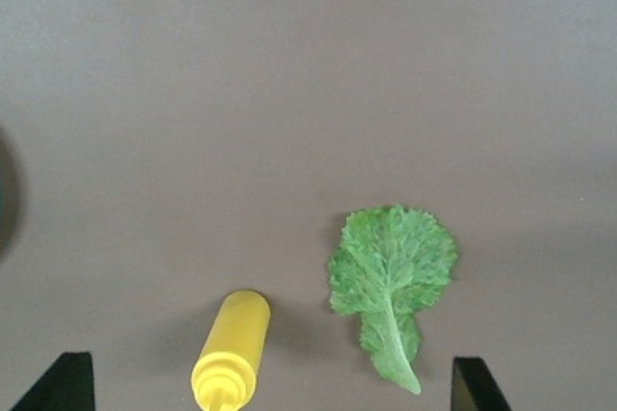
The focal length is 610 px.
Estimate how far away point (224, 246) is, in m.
0.571
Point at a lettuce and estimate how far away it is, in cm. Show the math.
Position in the image: (389, 270)
Edge pixels: (367, 353), (407, 209)
Span in pixels = sqrt((407 - 367)^2 + (353 - 209)^2) = 149 px
Physical span: about 14.0 cm
Distance from the camera = focal length * physical span / span in pixels = 610 * 14.0 / 149 = 57.3 cm
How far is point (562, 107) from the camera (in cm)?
54.8
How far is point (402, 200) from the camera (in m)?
0.562
